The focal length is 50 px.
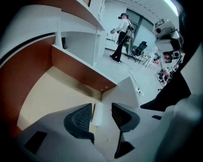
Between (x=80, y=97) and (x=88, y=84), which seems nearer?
(x=80, y=97)

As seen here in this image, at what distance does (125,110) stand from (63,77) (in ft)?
0.781

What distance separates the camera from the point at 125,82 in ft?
0.551

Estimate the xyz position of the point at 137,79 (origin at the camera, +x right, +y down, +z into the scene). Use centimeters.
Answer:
(123.8, -6.4, 143.0)

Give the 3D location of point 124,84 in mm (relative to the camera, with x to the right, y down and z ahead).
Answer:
(86, 15, 170)

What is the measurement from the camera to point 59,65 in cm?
15.7

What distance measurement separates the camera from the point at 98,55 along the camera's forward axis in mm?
1508

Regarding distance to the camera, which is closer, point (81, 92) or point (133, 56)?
point (81, 92)

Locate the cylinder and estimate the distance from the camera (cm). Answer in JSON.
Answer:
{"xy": [97, 115], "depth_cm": 17.0}

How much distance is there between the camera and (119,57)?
4.973ft

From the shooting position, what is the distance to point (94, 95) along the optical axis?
9.07 inches

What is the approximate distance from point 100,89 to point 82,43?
687 millimetres

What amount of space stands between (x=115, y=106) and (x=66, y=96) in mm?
173

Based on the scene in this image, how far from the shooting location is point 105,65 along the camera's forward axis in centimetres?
139.9

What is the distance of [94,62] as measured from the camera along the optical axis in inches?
43.14

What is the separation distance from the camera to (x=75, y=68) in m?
0.160

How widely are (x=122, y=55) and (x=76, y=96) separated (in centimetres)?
292.0

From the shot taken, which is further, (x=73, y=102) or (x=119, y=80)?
(x=119, y=80)
